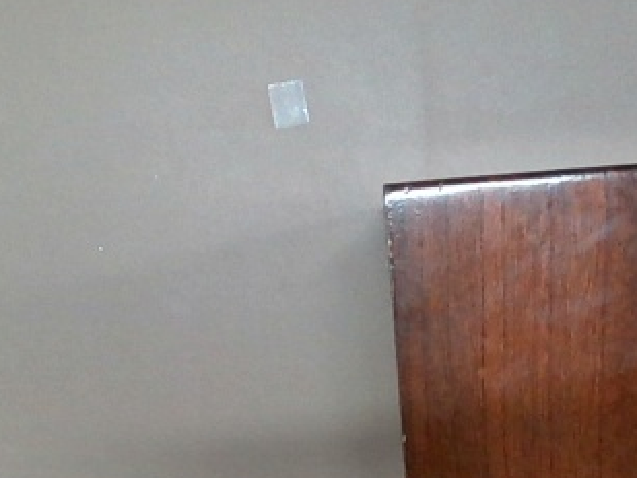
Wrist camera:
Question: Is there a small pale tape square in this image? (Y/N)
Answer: Y

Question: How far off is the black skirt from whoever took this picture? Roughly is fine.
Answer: I can't tell, because I don't see any black skirt.

